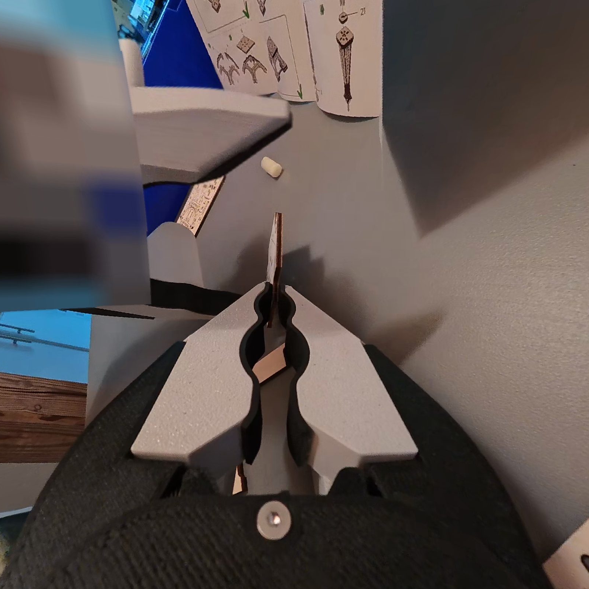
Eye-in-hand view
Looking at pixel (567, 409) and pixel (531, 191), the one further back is pixel (531, 191).
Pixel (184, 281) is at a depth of 0.170 m.
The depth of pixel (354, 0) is 0.156 m.
